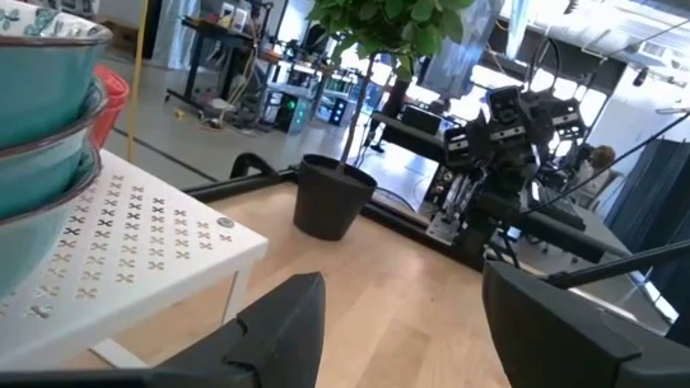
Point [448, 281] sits 619 mm from the camera.
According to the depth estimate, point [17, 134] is 87 mm from the camera.
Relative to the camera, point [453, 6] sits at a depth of 475 mm.
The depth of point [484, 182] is 691 mm.
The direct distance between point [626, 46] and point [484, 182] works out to 4986 mm.
